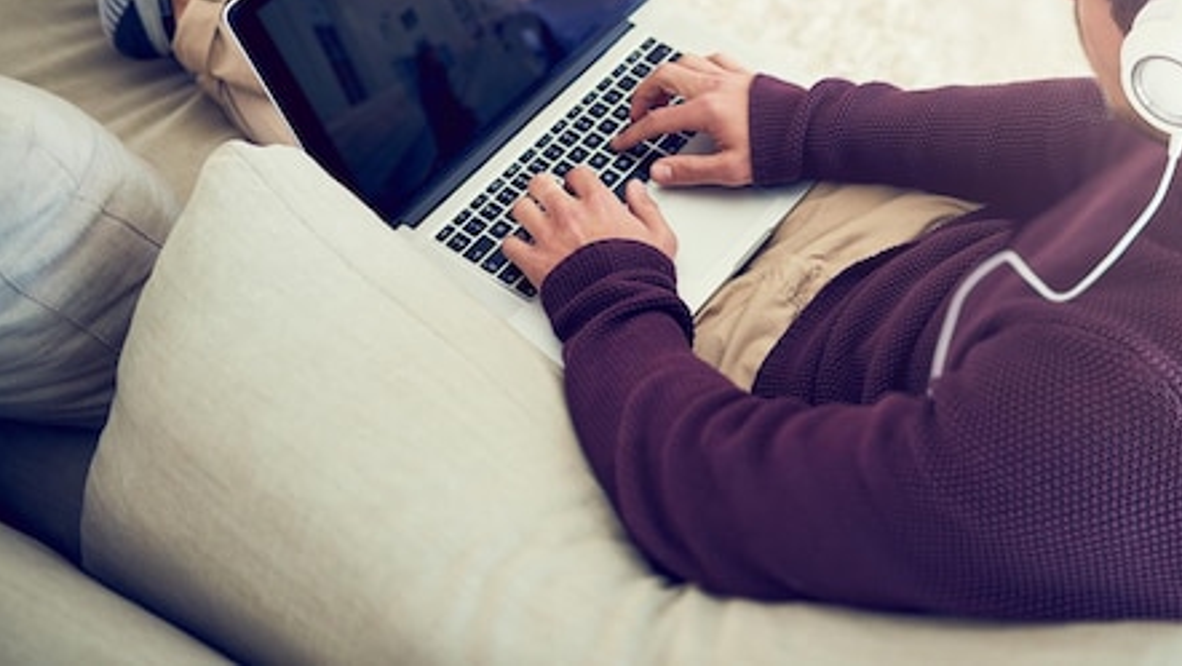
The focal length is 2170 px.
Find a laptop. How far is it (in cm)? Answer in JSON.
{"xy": [488, 52], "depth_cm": 157.8}
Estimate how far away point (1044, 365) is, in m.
1.149
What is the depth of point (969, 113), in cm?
151.2
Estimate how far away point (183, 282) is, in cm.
123.9
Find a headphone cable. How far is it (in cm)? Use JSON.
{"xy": [1036, 279], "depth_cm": 120.0}
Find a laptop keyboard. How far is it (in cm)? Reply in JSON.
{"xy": [560, 161], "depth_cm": 159.1}
